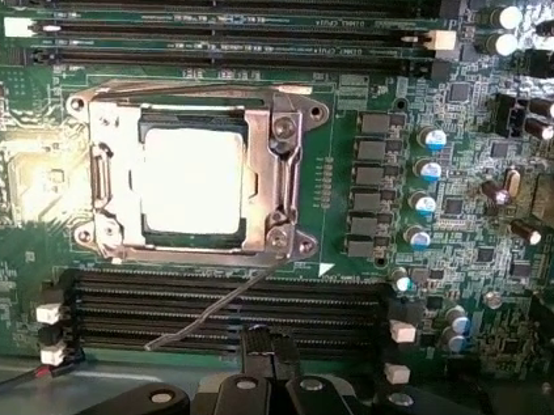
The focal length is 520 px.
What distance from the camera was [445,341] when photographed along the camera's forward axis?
0.232 m

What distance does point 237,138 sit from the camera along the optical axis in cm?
19.6

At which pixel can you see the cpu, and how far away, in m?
(193, 178), 0.200 m

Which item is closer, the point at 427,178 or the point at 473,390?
the point at 427,178

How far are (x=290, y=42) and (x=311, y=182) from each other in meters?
0.056

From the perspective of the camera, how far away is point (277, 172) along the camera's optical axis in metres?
0.201

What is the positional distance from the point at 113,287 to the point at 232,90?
0.099 metres

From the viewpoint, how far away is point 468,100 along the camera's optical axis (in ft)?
0.664

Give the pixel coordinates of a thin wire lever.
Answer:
(207, 313)

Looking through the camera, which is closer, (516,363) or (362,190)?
(362,190)

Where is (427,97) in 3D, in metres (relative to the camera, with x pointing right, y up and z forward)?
(0.057, 0.042, 0.201)

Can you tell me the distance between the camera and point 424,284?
228 millimetres

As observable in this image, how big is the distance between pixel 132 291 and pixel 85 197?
46 mm

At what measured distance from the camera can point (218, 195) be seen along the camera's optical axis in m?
0.203

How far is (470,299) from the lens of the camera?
0.232m

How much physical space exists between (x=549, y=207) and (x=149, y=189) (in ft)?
0.513

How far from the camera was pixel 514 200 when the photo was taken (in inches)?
8.55

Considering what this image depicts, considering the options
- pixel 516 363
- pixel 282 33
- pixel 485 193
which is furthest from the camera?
pixel 516 363

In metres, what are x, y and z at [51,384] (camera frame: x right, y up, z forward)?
(-0.099, -0.078, 0.220)
